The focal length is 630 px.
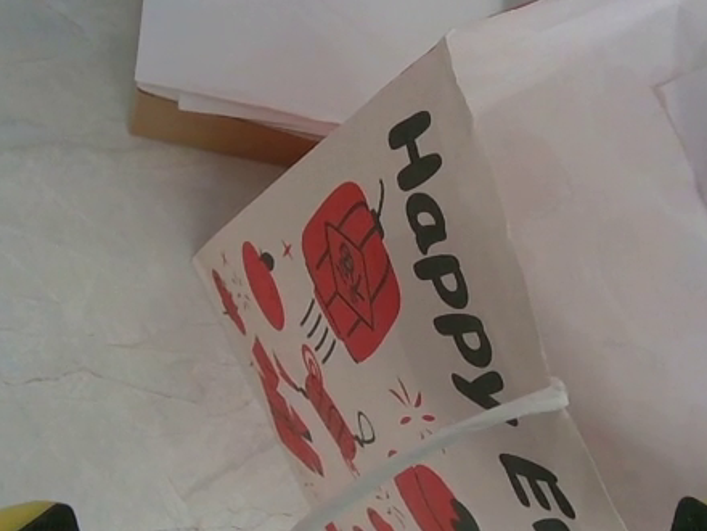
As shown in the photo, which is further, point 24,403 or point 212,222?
point 212,222

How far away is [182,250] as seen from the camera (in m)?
0.352

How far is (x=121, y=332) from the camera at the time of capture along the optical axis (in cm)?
33.3

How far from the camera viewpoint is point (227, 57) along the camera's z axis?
1.025 ft

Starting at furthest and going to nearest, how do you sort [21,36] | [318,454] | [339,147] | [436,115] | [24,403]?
1. [21,36]
2. [24,403]
3. [318,454]
4. [339,147]
5. [436,115]

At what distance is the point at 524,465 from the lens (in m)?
0.139

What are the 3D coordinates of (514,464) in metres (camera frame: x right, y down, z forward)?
(0.037, 0.045, 0.141)

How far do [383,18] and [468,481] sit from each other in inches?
10.65

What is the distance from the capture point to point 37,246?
323 millimetres

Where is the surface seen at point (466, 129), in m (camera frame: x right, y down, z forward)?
(0.022, -0.026, 0.124)

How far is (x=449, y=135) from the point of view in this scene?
0.129 m

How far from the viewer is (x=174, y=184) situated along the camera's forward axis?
0.356 metres

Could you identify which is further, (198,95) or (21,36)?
(21,36)

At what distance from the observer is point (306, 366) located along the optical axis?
0.244m

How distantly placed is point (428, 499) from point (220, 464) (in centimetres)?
18.2

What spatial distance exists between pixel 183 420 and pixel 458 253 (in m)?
0.246

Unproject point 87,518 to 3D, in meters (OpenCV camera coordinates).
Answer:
(-0.133, 0.127, 0.312)

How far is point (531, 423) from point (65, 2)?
0.338 meters

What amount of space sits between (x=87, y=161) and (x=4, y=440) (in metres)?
0.146

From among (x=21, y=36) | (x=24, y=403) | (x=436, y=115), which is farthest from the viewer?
(x=21, y=36)

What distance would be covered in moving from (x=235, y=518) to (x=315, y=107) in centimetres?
22.4

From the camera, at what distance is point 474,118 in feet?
0.404

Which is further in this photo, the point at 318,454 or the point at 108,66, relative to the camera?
the point at 108,66
